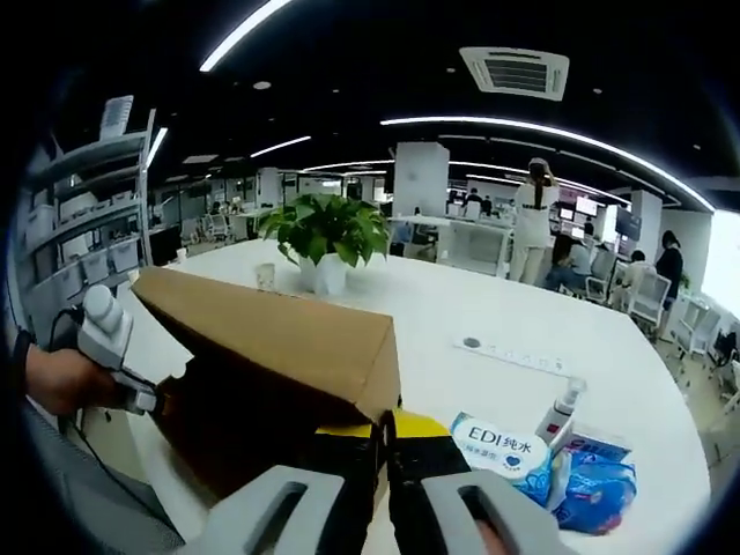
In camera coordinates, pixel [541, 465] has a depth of 0.17 metres.
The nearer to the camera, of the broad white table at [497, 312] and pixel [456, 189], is the broad white table at [497, 312].
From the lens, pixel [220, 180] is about 4.65 metres away.
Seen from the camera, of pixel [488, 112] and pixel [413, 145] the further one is pixel [413, 145].
